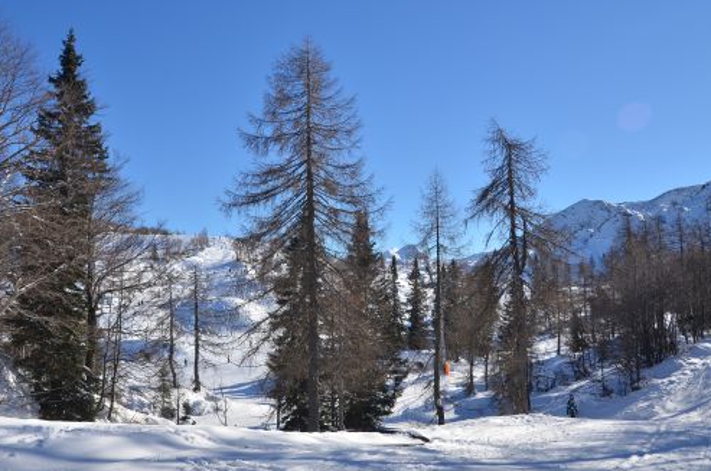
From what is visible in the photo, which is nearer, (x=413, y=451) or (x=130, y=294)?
(x=413, y=451)

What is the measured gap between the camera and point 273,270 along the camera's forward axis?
14717 millimetres

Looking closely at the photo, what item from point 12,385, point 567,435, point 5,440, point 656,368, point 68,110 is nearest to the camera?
point 5,440

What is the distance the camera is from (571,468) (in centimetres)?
789

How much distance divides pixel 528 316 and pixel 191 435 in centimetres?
1355

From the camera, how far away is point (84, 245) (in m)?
14.7

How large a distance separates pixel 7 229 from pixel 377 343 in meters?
12.0

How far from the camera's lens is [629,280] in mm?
41502

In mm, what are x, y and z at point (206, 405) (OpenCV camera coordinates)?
(-10406, 11898, 35955)

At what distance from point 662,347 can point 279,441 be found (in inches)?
1683

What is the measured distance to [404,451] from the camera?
868 cm

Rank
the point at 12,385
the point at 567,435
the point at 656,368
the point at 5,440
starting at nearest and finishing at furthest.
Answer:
the point at 5,440, the point at 567,435, the point at 12,385, the point at 656,368

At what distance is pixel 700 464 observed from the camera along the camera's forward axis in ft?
27.0

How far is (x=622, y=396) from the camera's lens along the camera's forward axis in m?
32.4

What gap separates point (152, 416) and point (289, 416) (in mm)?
6163

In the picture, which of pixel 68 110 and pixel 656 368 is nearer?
pixel 68 110

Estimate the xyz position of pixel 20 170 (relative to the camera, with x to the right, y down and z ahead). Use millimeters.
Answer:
(-7869, -1528, 11882)

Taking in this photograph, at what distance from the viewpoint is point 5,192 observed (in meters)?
11.6

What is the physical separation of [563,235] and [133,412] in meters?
19.3

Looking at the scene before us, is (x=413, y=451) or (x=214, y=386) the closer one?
(x=413, y=451)

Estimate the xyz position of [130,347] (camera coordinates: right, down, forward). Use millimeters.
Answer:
(-21367, 10675, 48375)

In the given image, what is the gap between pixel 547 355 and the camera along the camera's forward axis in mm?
61188

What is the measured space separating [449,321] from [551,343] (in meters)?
49.7
